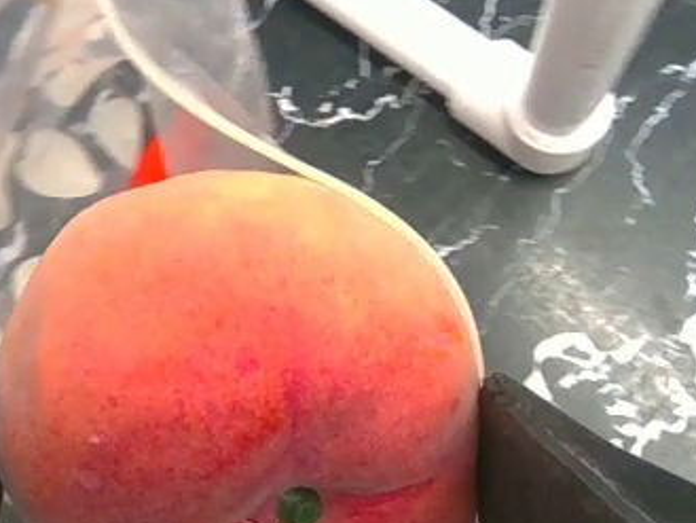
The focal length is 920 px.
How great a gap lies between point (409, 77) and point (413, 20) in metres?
0.029

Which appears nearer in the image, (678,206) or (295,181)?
(295,181)

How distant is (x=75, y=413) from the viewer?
4.35 inches

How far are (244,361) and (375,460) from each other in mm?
23

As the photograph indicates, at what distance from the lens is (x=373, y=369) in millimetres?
121

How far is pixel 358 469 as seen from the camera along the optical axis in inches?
4.84

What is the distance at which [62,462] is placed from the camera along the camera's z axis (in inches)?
4.37

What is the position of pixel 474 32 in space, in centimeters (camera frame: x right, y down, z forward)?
(4.5, -8.3, 34.1)

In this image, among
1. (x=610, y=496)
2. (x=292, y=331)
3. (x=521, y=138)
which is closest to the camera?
(x=610, y=496)

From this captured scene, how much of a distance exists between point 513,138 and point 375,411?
8.53 inches

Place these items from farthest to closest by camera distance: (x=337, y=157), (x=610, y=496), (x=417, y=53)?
1. (x=337, y=157)
2. (x=417, y=53)
3. (x=610, y=496)

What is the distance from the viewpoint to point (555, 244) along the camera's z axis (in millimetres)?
350

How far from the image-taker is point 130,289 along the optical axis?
11.6cm

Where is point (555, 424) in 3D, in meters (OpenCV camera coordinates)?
(0.026, 0.021, 0.121)

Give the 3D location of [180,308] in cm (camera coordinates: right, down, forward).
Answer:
(-2.1, 0.6, 11.5)

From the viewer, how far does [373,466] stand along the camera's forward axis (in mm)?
123

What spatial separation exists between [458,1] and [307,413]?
28.0 centimetres

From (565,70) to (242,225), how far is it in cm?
15.0

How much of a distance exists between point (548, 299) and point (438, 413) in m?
0.229

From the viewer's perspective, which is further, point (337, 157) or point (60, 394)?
point (337, 157)

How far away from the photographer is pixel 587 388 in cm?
34.2

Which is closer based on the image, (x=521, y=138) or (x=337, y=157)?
(x=521, y=138)

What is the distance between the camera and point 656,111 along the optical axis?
351 millimetres
